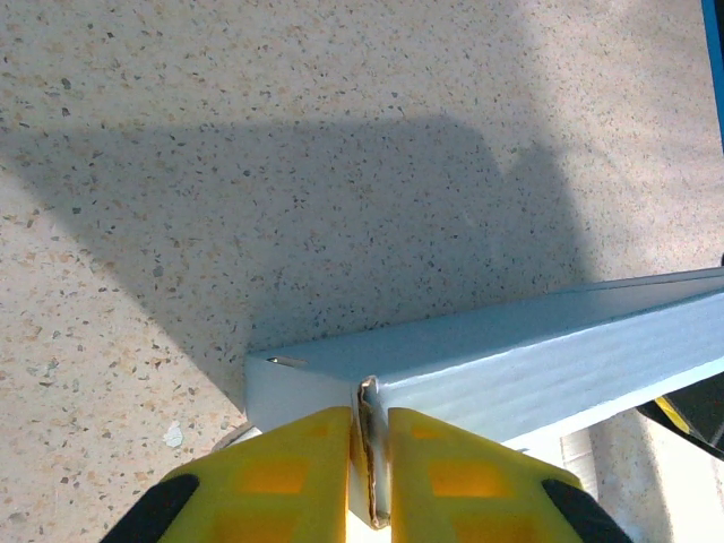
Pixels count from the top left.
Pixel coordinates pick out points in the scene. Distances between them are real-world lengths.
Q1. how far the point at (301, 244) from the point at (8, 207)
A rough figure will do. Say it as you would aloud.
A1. Twelve centimetres.

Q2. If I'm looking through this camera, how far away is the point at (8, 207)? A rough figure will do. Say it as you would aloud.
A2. Sixteen centimetres.

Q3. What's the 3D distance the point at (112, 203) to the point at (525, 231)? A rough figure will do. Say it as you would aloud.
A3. Twenty-six centimetres.

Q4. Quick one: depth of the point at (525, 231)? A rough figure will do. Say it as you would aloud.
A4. Thirty-two centimetres.

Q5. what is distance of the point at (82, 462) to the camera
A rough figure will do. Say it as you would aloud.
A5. Seventeen centimetres.

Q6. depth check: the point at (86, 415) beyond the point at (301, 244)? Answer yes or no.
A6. No.

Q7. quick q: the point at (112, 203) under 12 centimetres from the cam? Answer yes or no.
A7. No.

